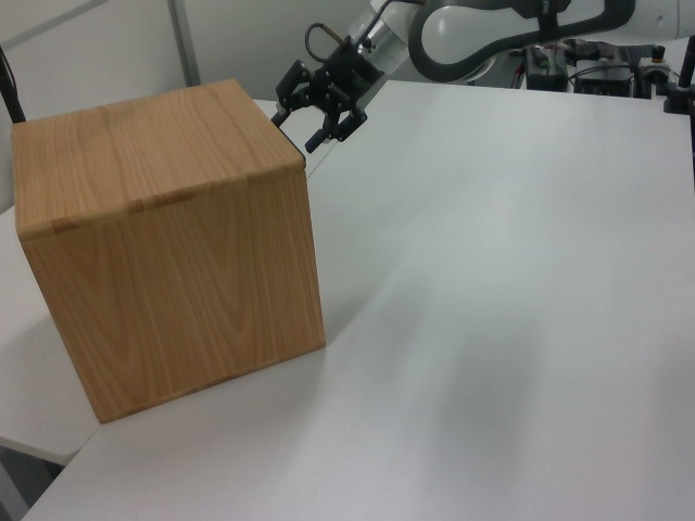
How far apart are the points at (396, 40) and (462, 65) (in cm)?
13.7
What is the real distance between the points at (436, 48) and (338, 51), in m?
0.193
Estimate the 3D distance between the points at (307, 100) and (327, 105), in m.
0.035
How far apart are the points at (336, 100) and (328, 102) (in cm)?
1.2
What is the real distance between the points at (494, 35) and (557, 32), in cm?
7.2
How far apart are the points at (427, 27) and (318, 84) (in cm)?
21.1
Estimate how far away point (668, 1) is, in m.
0.763
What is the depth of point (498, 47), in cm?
78.3
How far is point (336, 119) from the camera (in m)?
0.994
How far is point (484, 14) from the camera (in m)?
0.776
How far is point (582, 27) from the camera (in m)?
0.764
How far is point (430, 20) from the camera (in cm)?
78.8
